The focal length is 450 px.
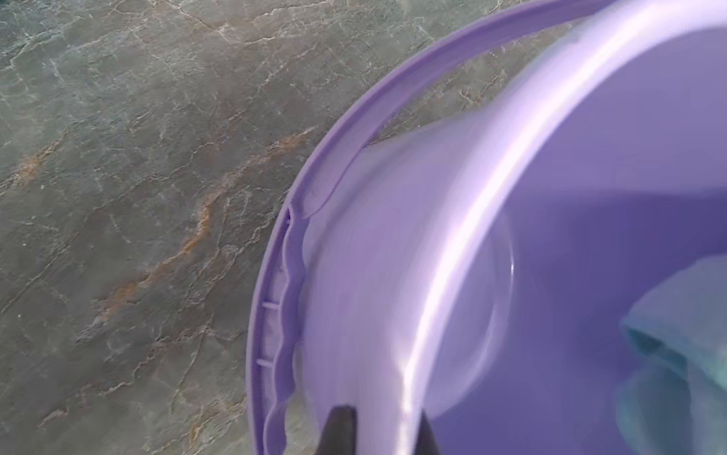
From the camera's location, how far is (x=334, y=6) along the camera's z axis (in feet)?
1.188

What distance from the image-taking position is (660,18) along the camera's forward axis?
8.1cm

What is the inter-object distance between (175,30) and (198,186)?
11.9 cm

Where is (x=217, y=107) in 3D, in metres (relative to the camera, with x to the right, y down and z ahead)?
(-0.106, -0.083, 0.322)

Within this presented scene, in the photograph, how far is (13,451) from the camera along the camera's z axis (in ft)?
0.839

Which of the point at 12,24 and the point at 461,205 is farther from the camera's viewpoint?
the point at 12,24

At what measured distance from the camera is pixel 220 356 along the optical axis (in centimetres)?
28.6

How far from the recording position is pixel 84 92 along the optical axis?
305 millimetres

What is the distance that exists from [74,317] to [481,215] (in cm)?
28.2

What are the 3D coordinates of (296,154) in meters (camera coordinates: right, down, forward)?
(-0.049, -0.051, 0.326)

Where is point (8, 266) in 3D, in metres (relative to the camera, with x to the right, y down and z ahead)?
(-0.211, 0.020, 0.273)

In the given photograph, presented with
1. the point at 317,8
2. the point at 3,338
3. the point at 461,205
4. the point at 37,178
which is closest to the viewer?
the point at 461,205

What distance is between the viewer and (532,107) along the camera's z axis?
0.072 m

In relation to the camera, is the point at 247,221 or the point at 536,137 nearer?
the point at 536,137

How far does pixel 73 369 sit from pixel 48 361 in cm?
1.4

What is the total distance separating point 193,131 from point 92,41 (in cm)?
9.8

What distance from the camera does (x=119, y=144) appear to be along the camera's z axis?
30.2 cm

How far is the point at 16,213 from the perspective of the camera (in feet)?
0.921

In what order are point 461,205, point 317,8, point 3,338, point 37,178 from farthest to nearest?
point 317,8, point 37,178, point 3,338, point 461,205

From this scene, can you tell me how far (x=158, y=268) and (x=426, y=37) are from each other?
0.879ft

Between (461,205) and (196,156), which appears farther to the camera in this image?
(196,156)

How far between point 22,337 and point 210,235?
11.4cm

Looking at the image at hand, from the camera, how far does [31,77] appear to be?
300mm
